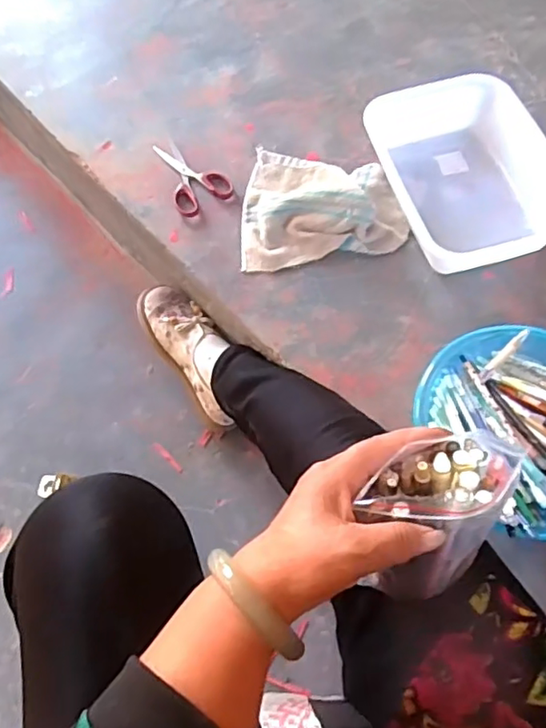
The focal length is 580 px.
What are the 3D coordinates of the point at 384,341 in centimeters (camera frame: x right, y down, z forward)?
(14.1, -2.9, 73.7)

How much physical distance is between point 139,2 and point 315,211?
2.017 feet

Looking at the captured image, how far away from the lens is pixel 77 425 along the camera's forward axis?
2.873 ft

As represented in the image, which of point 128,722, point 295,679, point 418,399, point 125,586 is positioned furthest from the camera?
point 295,679

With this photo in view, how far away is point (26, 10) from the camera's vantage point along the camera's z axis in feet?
3.487

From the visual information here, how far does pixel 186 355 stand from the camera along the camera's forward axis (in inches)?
32.92

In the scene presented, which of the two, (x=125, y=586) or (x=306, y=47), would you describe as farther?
(x=306, y=47)

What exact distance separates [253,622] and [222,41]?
3.150 ft

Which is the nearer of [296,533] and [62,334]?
[296,533]

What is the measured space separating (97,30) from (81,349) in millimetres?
577

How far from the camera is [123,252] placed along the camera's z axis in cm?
100.4

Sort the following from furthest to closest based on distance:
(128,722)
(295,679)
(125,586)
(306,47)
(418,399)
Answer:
(306,47)
(295,679)
(418,399)
(125,586)
(128,722)

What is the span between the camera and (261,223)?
2.631ft

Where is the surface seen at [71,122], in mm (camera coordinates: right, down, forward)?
(-314, -376, 909)

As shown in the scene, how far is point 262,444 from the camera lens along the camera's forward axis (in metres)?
0.671

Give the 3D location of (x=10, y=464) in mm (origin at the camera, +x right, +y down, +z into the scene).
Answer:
(-386, 148, 858)

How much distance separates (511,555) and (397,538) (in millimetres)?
388

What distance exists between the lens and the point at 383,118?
0.798 m

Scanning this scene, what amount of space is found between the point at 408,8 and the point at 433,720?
106.0 centimetres

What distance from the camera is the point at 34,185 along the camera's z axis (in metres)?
1.092

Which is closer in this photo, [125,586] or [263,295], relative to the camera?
[125,586]

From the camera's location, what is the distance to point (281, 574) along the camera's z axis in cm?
31.0

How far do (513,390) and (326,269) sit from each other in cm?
29.8
